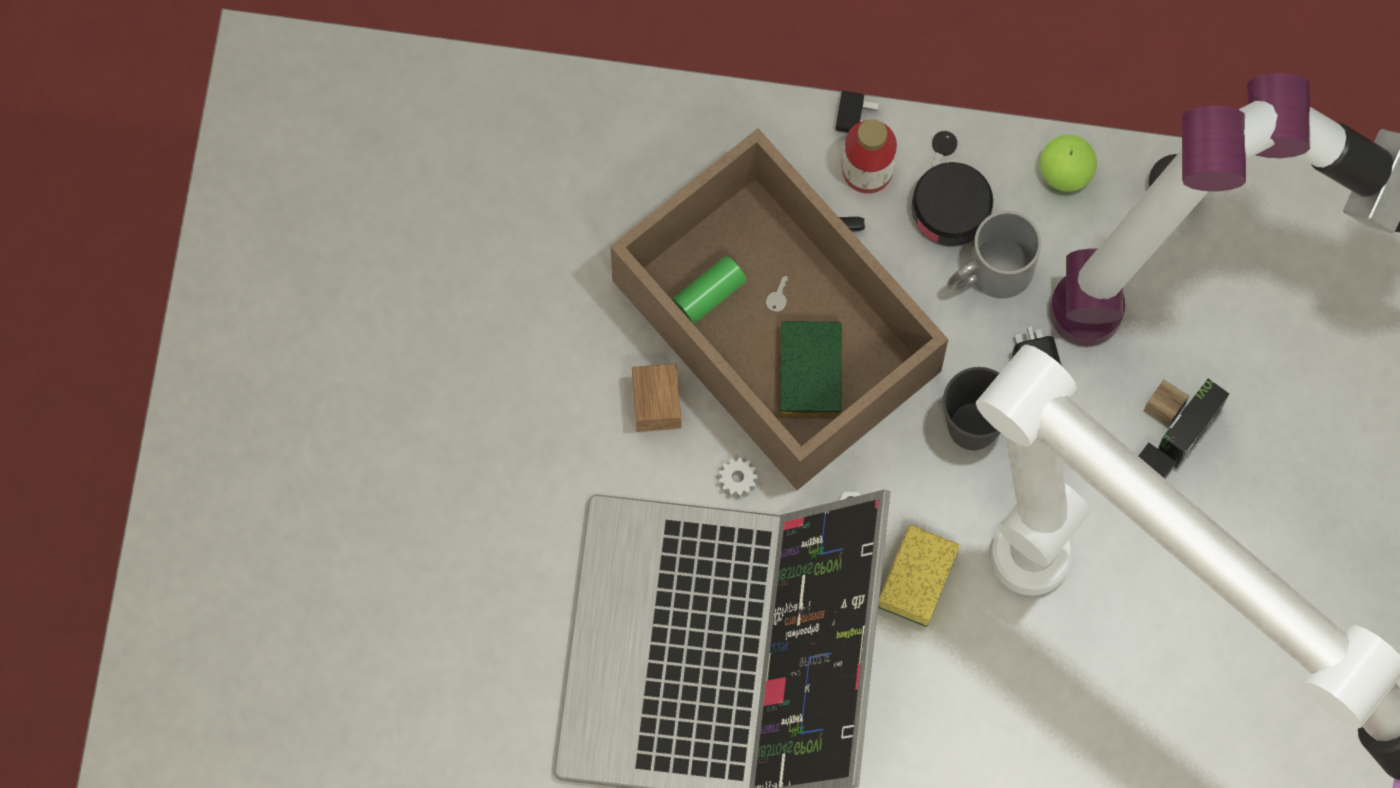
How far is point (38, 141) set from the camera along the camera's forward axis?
5.01m

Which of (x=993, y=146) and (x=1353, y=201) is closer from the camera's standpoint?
(x=1353, y=201)

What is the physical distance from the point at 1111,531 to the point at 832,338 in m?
0.35

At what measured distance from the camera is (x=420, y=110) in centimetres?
418.0

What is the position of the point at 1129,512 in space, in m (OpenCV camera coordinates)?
(0.392, 0.108, 3.561)

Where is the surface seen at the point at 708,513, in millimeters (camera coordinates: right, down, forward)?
(9, 124, 4048)

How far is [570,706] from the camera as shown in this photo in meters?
3.99

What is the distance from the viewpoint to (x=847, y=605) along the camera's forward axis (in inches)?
153.54

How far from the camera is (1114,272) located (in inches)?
154.17

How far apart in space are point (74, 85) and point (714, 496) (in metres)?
1.37

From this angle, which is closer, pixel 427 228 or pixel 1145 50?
pixel 427 228

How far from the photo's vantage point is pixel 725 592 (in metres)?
4.02

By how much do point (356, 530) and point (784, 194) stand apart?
569mm

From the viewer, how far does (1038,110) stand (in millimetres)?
5030

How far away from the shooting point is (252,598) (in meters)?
4.03

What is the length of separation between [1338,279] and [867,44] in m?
1.08

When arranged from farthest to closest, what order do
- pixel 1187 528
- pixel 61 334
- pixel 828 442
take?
pixel 61 334, pixel 828 442, pixel 1187 528
